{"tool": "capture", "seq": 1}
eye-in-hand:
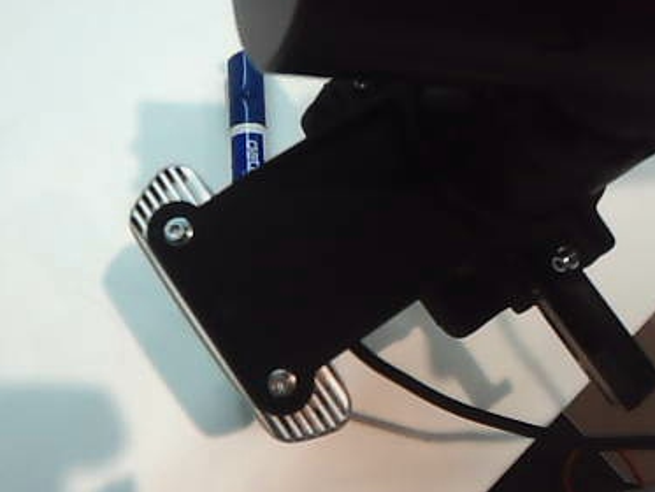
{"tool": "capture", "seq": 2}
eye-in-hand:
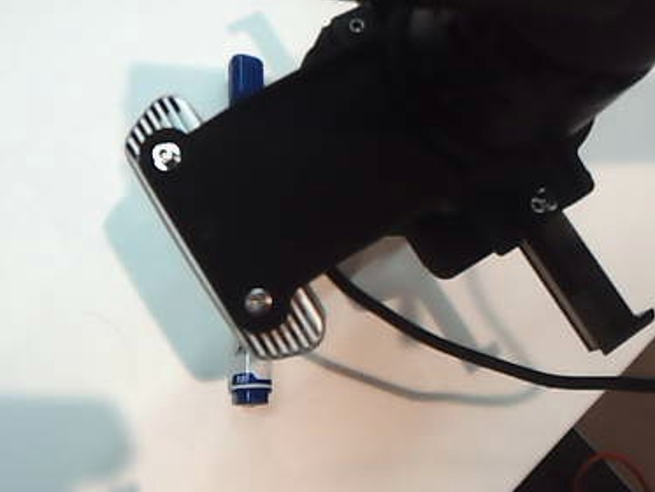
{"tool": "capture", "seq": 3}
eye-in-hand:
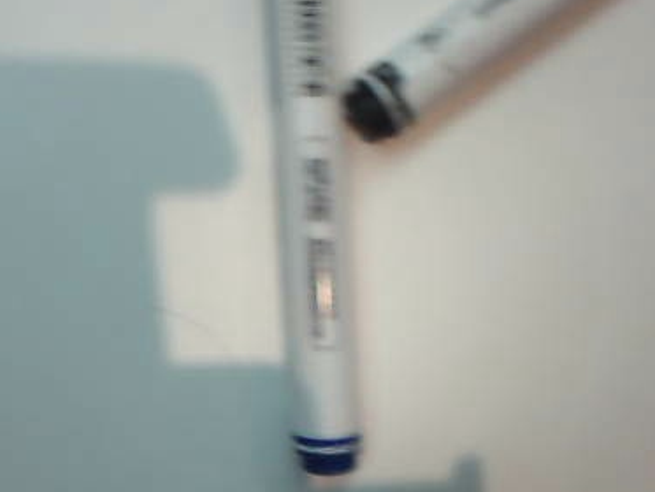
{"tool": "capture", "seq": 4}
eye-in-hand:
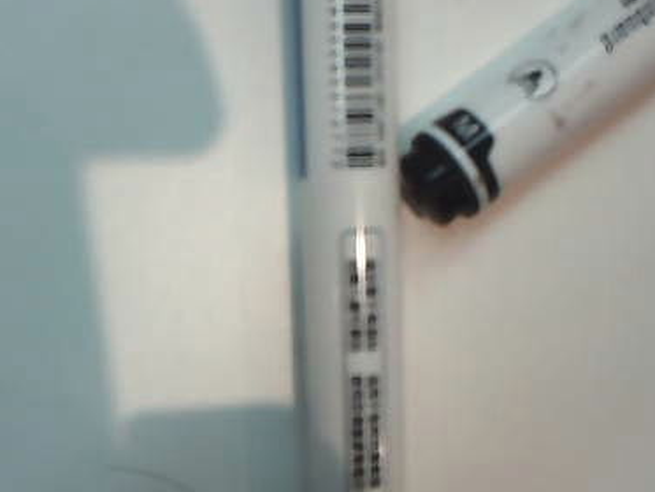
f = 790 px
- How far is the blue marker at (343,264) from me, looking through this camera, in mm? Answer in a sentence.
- The blue marker at (343,264) sits about 115 mm away.
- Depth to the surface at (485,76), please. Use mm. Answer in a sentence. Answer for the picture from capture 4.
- It's 126 mm away.
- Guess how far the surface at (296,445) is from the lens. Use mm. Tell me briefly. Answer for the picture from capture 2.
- About 308 mm.
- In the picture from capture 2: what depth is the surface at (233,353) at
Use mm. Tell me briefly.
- Close to 313 mm.
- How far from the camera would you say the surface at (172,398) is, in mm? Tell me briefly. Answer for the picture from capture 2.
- Roughly 304 mm.
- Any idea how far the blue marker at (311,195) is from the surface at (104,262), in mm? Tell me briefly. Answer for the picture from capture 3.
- ~50 mm
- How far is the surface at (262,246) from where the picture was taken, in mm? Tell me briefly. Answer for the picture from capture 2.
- Close to 203 mm.
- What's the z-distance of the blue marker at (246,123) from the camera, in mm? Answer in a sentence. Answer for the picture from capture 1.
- I'd say 323 mm.
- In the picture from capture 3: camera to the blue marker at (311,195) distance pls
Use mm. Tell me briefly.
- Depth: 176 mm.
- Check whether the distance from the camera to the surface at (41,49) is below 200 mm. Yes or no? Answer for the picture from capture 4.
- yes
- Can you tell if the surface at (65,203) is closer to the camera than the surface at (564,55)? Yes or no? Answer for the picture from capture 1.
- no
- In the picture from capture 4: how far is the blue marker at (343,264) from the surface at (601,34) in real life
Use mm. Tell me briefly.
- Around 51 mm.
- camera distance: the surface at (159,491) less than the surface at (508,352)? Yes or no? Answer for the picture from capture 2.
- yes
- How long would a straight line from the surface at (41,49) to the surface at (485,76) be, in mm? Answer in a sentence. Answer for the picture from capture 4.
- That's roughly 67 mm.
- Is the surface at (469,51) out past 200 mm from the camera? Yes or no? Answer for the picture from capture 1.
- no
